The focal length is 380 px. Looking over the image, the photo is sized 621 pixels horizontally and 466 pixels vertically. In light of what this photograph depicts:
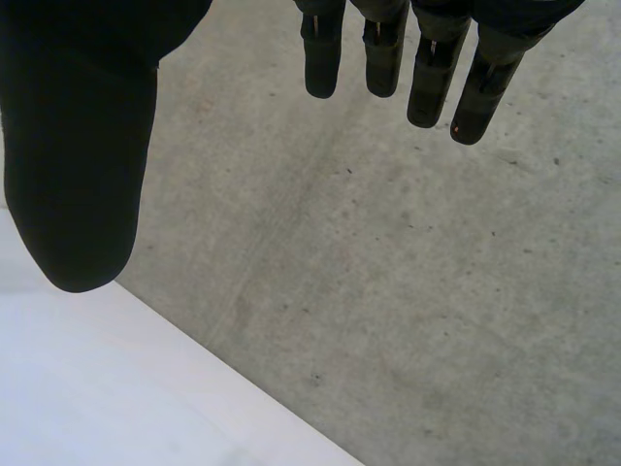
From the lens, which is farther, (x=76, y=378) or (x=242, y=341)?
(x=242, y=341)

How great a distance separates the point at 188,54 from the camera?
800 mm

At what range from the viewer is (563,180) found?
0.607m

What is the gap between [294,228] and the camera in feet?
2.334

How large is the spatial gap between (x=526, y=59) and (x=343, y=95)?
1.018 feet

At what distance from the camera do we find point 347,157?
698mm

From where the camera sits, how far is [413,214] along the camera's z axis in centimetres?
66.0

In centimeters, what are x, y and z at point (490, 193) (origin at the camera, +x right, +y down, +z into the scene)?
(30.5, -6.0, 63.3)

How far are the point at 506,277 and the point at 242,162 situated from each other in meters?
0.513

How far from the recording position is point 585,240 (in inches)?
23.33

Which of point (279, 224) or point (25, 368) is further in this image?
point (279, 224)

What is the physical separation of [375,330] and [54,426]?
1.530 ft

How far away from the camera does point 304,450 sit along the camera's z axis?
1.933ft

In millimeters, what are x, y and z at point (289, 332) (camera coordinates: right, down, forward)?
(-32, 187, 697)

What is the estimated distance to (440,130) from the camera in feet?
2.170

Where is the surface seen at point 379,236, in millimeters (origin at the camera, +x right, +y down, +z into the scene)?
(128, 11, 671)

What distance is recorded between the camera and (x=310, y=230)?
70.3 cm

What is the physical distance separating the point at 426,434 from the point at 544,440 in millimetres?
176

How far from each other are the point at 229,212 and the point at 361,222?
257mm

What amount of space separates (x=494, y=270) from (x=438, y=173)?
0.609ft

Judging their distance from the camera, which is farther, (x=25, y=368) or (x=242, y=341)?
(x=242, y=341)
